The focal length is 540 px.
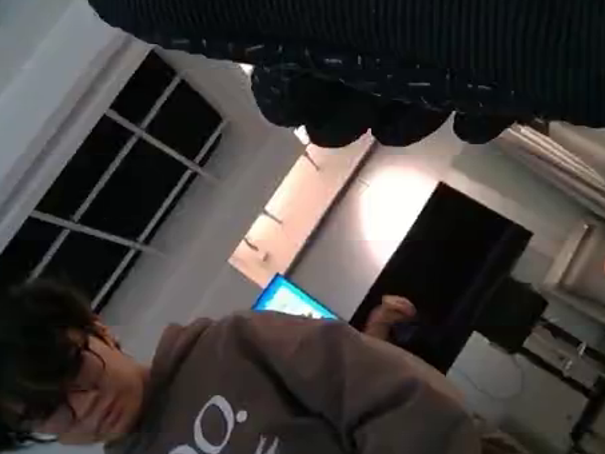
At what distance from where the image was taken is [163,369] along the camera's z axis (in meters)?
0.740

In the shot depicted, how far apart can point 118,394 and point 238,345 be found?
0.164 meters

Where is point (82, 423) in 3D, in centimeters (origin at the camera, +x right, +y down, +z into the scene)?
(-26.6, 23.8, 68.3)

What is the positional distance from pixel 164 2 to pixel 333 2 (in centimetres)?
2.9

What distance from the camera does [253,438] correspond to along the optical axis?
0.603 metres

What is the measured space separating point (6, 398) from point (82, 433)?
100mm

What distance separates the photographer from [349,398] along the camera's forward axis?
57.6 centimetres

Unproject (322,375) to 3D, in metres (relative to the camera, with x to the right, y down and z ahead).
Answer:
(0.023, 0.164, 0.606)

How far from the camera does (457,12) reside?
0.204 ft

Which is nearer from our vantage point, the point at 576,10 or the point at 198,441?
the point at 576,10

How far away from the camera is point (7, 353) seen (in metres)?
0.647

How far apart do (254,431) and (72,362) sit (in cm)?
23.8

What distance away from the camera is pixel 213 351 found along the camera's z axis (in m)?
0.707

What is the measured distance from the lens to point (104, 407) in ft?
2.276

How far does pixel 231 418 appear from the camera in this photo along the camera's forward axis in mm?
633
